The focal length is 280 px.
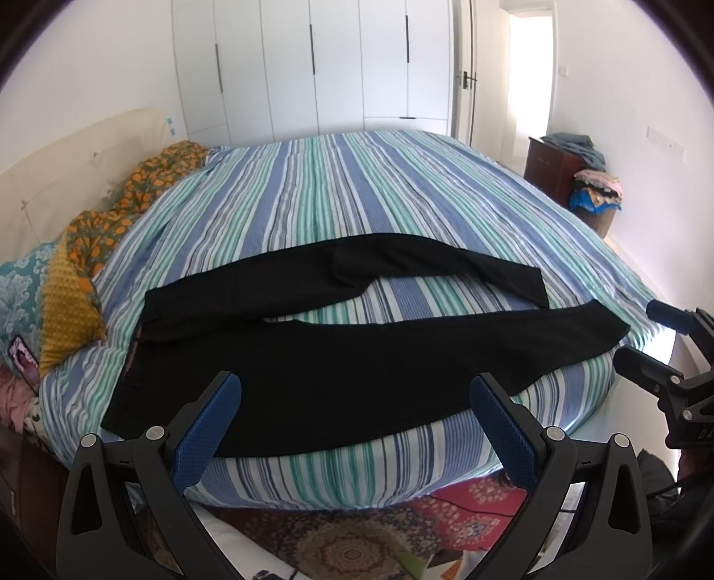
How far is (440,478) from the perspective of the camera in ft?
0.936

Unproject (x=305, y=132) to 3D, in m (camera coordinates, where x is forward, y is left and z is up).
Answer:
(2.074, 0.421, 1.430)

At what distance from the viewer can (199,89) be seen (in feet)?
5.117

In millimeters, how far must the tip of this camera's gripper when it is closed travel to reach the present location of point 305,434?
213

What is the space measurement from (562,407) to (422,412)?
0.745 feet

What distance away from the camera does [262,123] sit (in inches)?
76.07

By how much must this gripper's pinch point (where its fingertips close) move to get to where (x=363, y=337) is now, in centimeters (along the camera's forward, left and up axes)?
(27.3, -1.5, -2.8)

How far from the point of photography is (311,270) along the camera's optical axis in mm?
532

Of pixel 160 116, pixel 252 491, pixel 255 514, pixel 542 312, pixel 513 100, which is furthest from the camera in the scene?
pixel 513 100

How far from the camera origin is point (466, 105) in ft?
6.969

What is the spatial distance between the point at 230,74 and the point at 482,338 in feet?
8.373

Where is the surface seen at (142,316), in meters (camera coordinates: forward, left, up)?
(0.451, 0.447, -0.044)

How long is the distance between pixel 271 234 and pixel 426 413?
54.8cm

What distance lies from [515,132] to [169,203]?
143.08 inches

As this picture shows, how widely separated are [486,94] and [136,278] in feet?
10.945

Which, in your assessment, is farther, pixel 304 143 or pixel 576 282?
pixel 304 143

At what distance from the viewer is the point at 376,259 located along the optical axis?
0.530m

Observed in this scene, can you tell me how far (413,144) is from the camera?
4.219 ft

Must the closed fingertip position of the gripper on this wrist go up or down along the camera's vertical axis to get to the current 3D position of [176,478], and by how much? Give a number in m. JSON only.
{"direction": "down", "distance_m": 0.018}

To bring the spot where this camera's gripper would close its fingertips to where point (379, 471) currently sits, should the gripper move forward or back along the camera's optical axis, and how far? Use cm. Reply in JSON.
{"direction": "forward", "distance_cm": 13.6}

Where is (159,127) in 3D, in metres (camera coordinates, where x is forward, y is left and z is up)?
(1.099, 1.176, 1.015)

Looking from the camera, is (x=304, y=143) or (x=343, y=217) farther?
(x=304, y=143)

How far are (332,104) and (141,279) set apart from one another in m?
2.135

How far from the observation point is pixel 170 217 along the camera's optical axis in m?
0.737

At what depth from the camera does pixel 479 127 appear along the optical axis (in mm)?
2403

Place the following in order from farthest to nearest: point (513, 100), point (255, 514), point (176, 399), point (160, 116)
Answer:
1. point (513, 100)
2. point (160, 116)
3. point (255, 514)
4. point (176, 399)

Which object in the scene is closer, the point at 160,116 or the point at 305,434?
the point at 305,434
